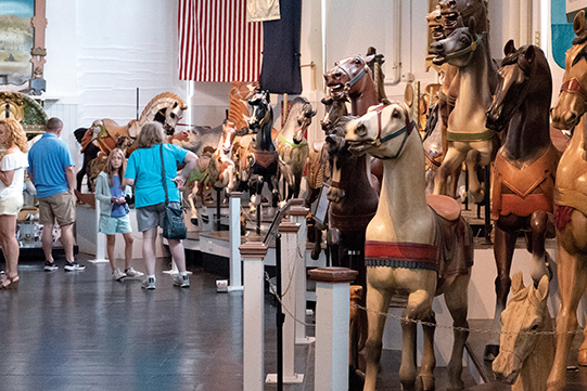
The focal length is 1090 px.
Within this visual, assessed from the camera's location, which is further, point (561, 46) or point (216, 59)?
point (216, 59)

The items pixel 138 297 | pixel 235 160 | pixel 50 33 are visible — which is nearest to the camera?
pixel 138 297

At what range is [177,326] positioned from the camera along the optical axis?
9176 millimetres

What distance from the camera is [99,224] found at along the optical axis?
12.9 m

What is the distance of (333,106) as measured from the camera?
5465 mm

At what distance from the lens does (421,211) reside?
4702 millimetres

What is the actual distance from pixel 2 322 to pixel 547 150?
5736 mm

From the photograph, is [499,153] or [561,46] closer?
[499,153]

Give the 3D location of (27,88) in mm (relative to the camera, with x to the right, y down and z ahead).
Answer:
(-4385, -1776, 18077)

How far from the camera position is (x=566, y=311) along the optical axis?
4550 mm

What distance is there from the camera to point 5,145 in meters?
12.0

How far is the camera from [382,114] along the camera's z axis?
4.64m

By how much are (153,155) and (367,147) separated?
7028mm

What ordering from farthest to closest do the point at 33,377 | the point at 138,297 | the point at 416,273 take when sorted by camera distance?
the point at 138,297
the point at 33,377
the point at 416,273

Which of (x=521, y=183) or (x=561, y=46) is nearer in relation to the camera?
(x=521, y=183)

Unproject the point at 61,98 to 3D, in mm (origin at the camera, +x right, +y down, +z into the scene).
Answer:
(-3886, -1638, 18329)

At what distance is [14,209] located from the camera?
459 inches

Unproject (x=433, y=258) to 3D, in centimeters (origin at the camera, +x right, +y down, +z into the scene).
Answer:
(61, 27, 470)

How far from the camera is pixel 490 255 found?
666 cm

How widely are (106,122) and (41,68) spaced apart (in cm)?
166

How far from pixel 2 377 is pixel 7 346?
1.17m

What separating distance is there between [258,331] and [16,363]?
2.81 meters

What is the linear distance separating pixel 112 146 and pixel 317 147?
7393mm
